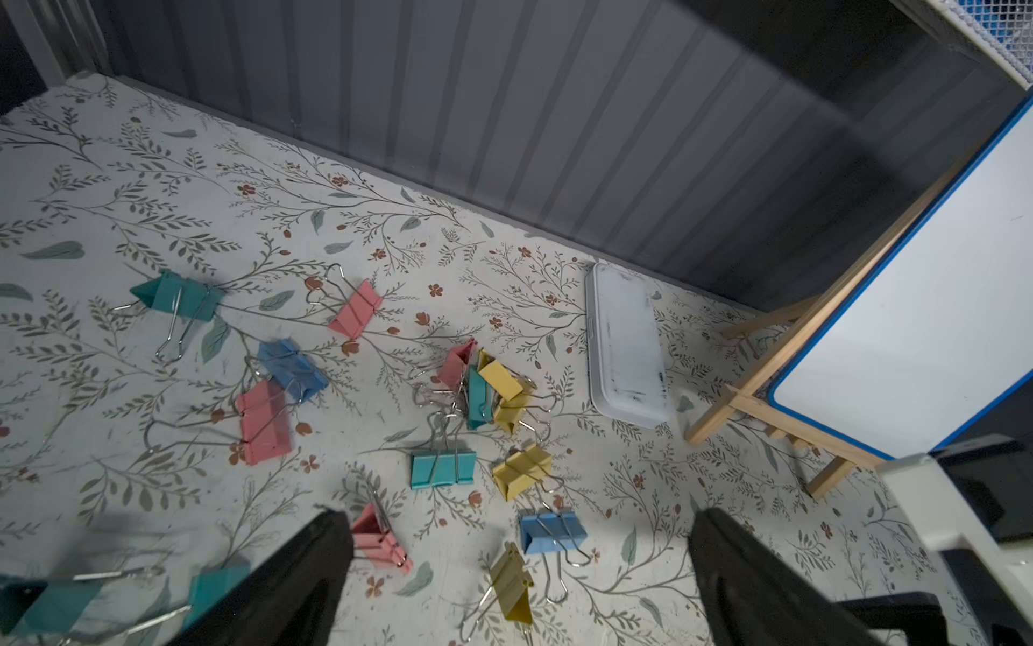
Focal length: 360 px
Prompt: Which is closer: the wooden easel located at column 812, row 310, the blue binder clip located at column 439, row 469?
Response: It looks like the blue binder clip is nearer.

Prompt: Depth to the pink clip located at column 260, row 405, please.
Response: 26.2 cm from the camera.

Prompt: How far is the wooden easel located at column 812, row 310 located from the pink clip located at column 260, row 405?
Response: It comes to 48.2 cm.

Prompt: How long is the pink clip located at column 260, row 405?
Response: Roughly 5.1 cm.

